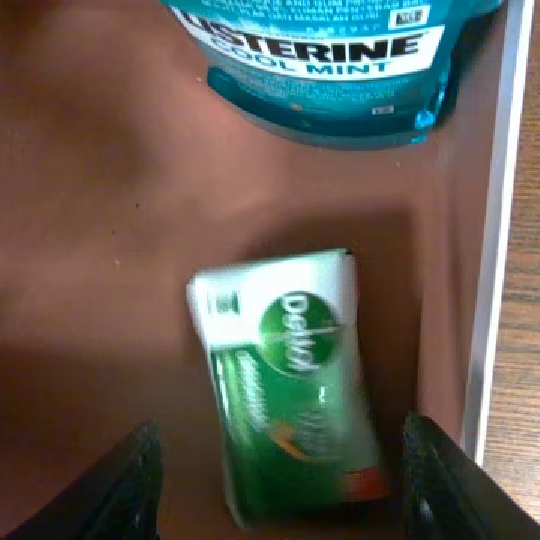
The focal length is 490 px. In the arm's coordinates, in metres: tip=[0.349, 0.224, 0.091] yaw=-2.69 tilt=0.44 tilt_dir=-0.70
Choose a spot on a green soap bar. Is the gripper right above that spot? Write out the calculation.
Green soap bar: pixel (273, 306)
Going straight down, the gripper lands at: (308, 359)
Gap right in the picture ≈ -0.013 m
Gap up in the picture ≈ 0.019 m
Picture right, in the arm's axes = (cos(yaw), sin(yaw)) = (cos(-2.69), sin(-2.69)) = (-0.900, -0.436)
Picture up, in the arm's axes = (-sin(yaw), cos(yaw)) = (0.436, -0.900)
Move = gap right * picture right + gap up * picture up = -0.013 * (-0.900, -0.436) + 0.019 * (0.436, -0.900) = (0.020, -0.011) m
New position = tip + move = (0.349, 0.224) + (0.020, -0.011) = (0.369, 0.213) m
Length of the move = sqrt(0.020^2 + (-0.011)^2) = 0.023 m
Lined up (within 0.02 m)? 0.023 >= 0.02, so no
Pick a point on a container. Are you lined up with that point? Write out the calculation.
Container: pixel (30, 174)
Going straight down, the gripper lands at: (308, 359)
Gap right in the picture ≈ -0.127 m
Gap up in the picture ≈ 0.073 m
Picture right, in the arm's axes = (cos(yaw), sin(yaw)) = (cos(-2.69), sin(-2.69)) = (-0.900, -0.436)
Picture up, in the arm's axes = (-sin(yaw), cos(yaw)) = (0.436, -0.900)
Move = gap right * picture right + gap up * picture up = -0.127 * (-0.900, -0.436) + 0.073 * (0.436, -0.900) = (0.146, -0.010) m
New position = tip + move = (0.349, 0.224) + (0.146, -0.010) = (0.495, 0.214) m
Length of the move = sqrt(0.146^2 + (-0.010)^2) = 0.146 m
Lined up (within 0.02 m)? 0.146 >= 0.02, so no
